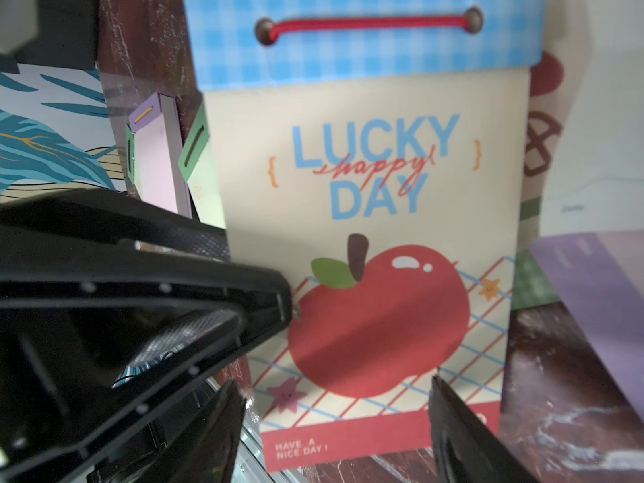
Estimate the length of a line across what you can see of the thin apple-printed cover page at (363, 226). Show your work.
Real span ~ 13.3 cm
Edges: (363, 456), (364, 32)
Apparent span = sqrt((364 - 363)**2 + (456 - 32)**2) = 424 px
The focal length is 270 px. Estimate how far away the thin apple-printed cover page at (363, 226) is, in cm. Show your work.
Depth = focal length * real span / apparent span = 270 * 13.3 / 424 = 8.5 cm
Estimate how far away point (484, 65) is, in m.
0.072
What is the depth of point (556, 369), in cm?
9.7
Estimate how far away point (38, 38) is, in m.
0.408
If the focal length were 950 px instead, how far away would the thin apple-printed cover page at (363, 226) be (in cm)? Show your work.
Depth = focal length * real span / apparent span = 950 * 13.3 / 424 = 29.8 cm
